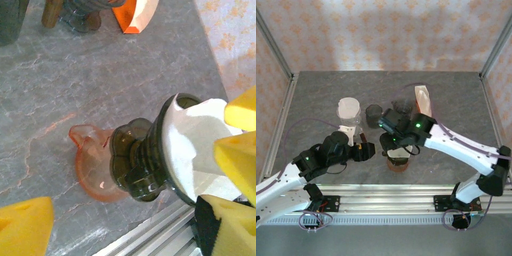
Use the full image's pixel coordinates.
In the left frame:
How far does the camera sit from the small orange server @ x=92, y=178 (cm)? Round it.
29 cm
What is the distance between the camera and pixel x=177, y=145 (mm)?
154 mm
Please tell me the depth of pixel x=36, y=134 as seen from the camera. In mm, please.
266 mm
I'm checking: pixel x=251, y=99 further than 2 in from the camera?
yes
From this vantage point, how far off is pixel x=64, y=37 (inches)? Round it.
13 in
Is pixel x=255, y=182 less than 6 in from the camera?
yes
